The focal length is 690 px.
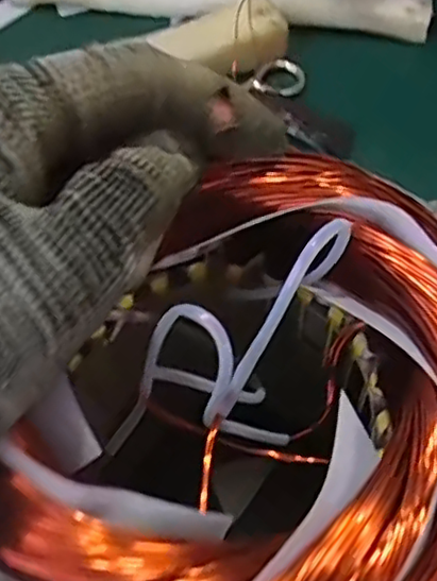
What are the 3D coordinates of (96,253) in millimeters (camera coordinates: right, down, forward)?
(-25, -7, 142)

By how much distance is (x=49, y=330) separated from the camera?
0.446 ft

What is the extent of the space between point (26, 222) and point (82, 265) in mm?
14

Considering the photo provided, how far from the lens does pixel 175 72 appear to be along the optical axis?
0.164m

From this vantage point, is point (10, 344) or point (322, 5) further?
point (322, 5)

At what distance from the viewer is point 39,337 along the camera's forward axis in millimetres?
135

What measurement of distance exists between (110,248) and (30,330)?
2.4 cm

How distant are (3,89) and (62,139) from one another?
15 millimetres

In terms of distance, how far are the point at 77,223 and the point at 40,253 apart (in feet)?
0.036

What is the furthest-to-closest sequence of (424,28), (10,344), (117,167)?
(424,28) → (117,167) → (10,344)

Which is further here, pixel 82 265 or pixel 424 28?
pixel 424 28

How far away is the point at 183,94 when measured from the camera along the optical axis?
16.5 centimetres

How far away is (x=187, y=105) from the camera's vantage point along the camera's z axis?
0.166 meters

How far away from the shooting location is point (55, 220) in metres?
0.141

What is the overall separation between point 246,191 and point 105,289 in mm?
61

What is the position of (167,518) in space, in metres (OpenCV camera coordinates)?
(-0.010, 0.047, 0.141)

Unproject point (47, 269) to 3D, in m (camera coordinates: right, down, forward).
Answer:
(-0.033, -0.004, 0.135)

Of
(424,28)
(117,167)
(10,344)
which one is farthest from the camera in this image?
(424,28)

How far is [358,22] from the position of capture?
1.580 ft

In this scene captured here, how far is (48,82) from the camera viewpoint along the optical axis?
0.494 feet

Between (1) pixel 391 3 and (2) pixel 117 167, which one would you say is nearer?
(2) pixel 117 167

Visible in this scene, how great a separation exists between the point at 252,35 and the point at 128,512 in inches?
15.05

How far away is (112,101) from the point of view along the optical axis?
0.513 feet
